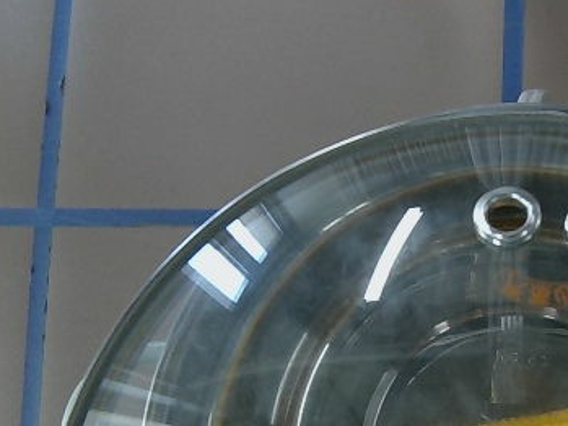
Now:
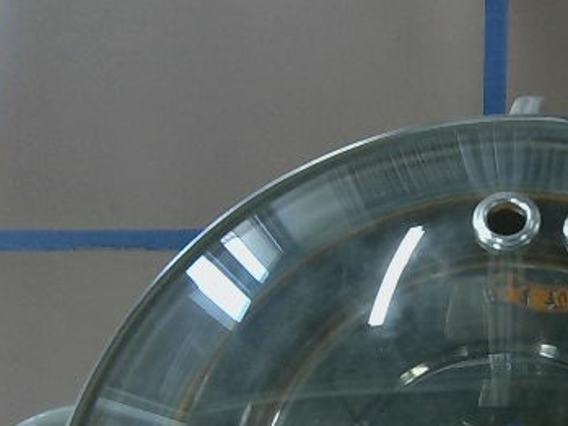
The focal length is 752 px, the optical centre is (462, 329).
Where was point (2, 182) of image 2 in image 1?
[76, 166]
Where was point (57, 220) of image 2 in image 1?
[124, 200]
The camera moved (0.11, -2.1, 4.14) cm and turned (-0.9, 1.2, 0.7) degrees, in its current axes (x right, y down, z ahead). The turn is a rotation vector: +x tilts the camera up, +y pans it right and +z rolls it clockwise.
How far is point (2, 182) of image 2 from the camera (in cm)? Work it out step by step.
In image 1: (76, 166)
Lens distortion: small
With the camera's turn undone = (76, 166) rotated by (0.9, -1.2, -0.7) degrees = (52, 157)
Parallax in x = 52 − 2 = 50 px
Pixels from centre = 52 − 462 = -410 px
Depth = (focal length × move right − pixels from centre × move ahead) / parallax = (752 × 0.11 − (-410) × 4.14) / 50 = (82.72 − (-1697.4)) / 50 = 1780.12 / 50 = 35.6 cm
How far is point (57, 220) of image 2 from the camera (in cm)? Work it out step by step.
In image 1: (124, 200)
Lens distortion: small
With the camera's turn undone = (124, 200) rotated by (0.9, -1.2, -0.7) degrees = (102, 191)
Parallax in x = 102 − 57 = 45 px
Pixels from centre = 102 − 462 = -360 px
Depth = (focal length × move right − pixels from centre × move ahead) / parallax = (752 × 0.11 − (-360) × 4.14) / 45 = (82.72 − (-1490.4)) / 45 = 1573.12 / 45 = 35.0 cm
